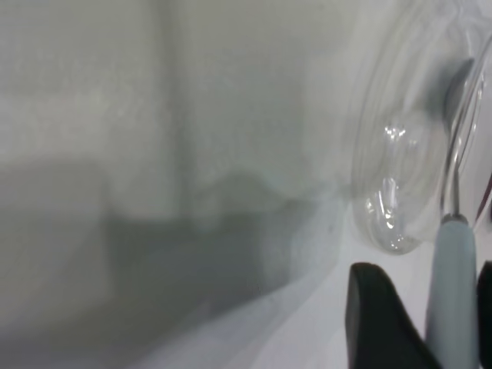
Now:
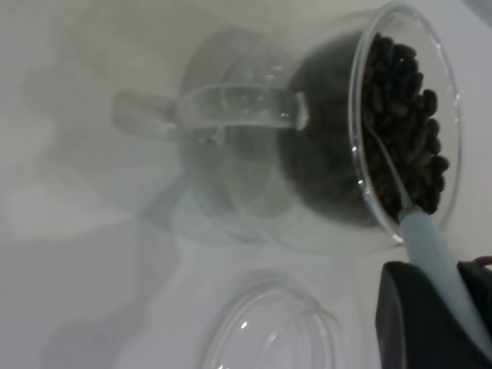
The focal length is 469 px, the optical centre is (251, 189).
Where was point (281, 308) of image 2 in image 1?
[445, 29]
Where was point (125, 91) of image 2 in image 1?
out of view
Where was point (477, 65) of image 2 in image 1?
out of view
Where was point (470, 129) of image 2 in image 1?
out of view
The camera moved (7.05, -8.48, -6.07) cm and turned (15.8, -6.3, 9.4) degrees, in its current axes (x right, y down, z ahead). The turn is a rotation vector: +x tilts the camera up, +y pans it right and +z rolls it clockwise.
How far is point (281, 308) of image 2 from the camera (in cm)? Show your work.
In image 1: (445, 29)
Lens distortion: small
Corrected for the turn = (445, 29) rotated by (-15.8, 6.3, -9.4) degrees = (475, 127)
Shift in x = 475 - 281 = 194 px
Pixels from centre = 475 - 251 = 224 px
Depth = (focal length * move right - pixels from centre * move ahead) / shift = (469 * 7.05 - 224 * (-6.07)) / 194 = (3306.45 - (-1359.68)) / 194 = 4666.13 / 194 = 24.1 cm
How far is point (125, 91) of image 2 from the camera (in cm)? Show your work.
In image 1: out of view, so can't triangulate
Depth by eye ≈ 18.6 cm
